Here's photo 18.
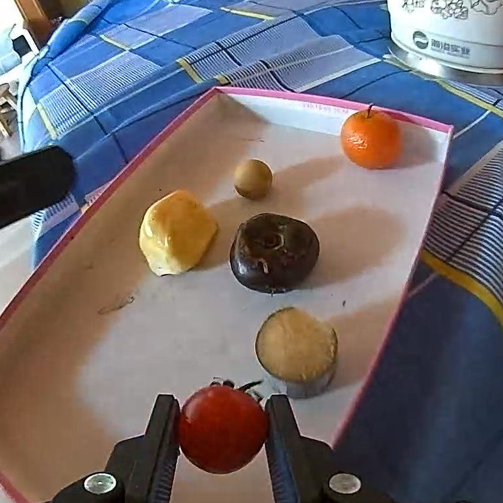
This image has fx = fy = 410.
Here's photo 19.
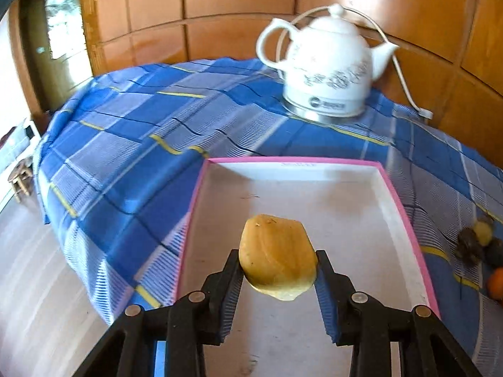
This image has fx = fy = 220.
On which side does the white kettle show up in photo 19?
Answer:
Right
